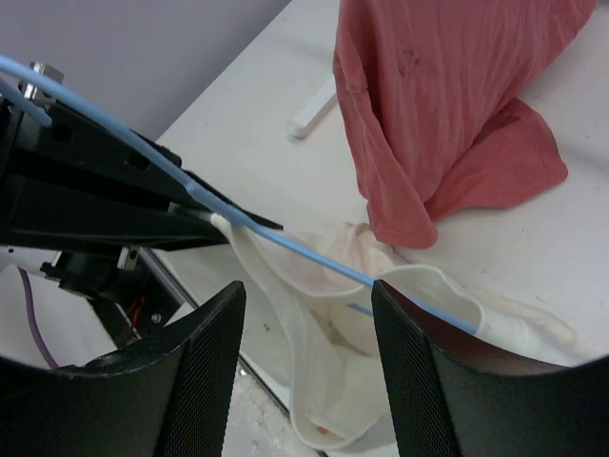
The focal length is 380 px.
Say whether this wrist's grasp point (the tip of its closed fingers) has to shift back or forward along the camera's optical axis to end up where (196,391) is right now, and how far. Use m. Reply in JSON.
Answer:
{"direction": "back", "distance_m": 0.062}

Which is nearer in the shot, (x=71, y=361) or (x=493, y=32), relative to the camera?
(x=493, y=32)

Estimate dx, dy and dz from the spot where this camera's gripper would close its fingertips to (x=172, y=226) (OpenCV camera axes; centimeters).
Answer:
(-6.8, -2.2, 3.6)

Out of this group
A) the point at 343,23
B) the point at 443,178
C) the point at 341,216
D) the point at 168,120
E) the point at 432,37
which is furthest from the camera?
the point at 168,120

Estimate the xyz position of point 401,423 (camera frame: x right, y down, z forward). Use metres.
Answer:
(0.025, 0.054, 0.106)

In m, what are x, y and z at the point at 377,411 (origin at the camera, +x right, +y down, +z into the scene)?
(0.064, 0.174, 0.365)

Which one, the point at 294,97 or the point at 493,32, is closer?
the point at 493,32

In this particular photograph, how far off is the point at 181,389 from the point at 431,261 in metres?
0.41

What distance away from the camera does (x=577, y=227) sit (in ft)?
1.36

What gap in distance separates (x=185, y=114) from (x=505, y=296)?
2.179ft

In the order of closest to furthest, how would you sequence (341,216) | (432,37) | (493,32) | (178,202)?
(178,202)
(432,37)
(493,32)
(341,216)

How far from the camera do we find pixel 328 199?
1.788ft

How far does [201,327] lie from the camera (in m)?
0.10

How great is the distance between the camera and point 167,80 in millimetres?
757

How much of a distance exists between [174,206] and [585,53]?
0.59m

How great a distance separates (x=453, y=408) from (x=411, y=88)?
277 mm

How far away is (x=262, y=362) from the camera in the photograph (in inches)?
18.00

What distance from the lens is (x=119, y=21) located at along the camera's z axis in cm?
64.6

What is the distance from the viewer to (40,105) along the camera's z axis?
0.16m

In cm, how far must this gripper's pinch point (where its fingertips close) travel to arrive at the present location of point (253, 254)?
5.0

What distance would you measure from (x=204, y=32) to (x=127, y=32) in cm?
15.2

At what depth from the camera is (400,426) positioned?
0.11 meters

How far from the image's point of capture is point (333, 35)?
2.298 ft

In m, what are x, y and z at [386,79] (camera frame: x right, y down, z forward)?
(0.053, -0.110, 0.265)

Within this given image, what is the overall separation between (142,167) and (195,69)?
2.309ft

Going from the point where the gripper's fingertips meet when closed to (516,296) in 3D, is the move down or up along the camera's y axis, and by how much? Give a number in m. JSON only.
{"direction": "down", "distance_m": 0.050}

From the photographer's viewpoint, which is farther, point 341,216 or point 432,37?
point 341,216
